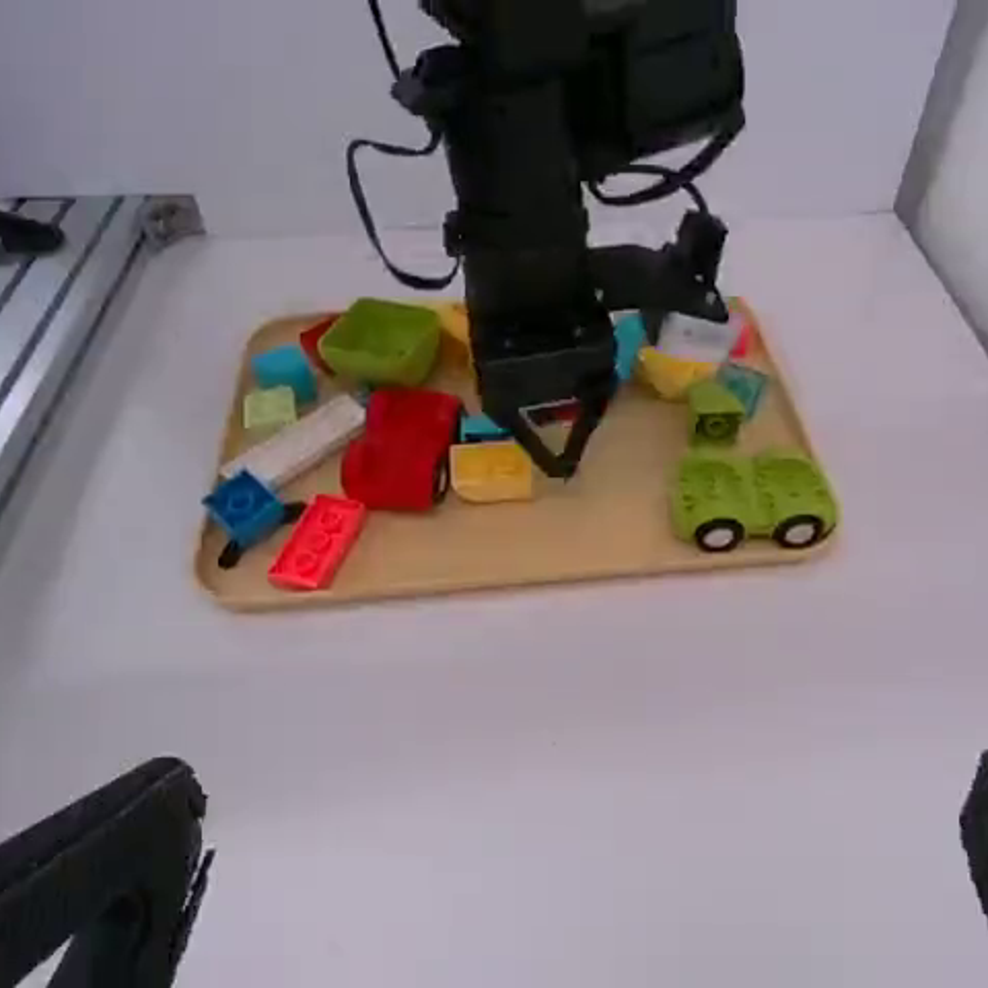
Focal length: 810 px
If a robot misplaced the blue block @ x=243, y=505 onto the green car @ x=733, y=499's location, which direction in the image fixes it, left or right?
left
Would nudging the green car rightward in the camera's view give it more room from the yellow block @ x=490, y=472?
yes
A person stands across from the camera looking straight at it. To that person, is the red block @ x=318, y=546 on the right or left side of the yellow block @ x=490, y=472?
right
Which way should the gripper drift, right or left, to bump into the blue block @ x=243, y=505?
left
